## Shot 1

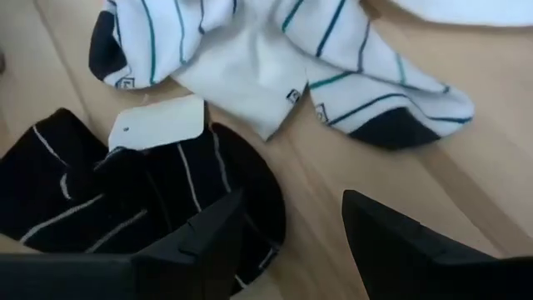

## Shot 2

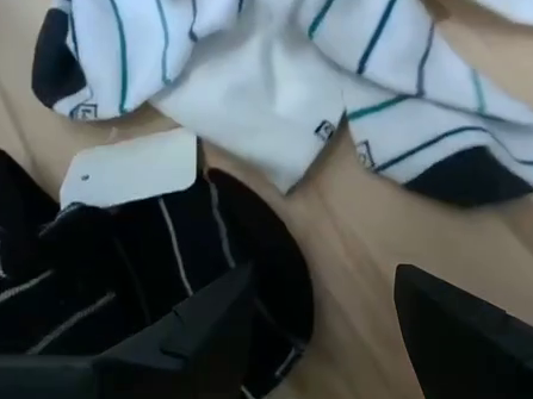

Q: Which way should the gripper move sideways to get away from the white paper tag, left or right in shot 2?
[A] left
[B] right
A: [B] right
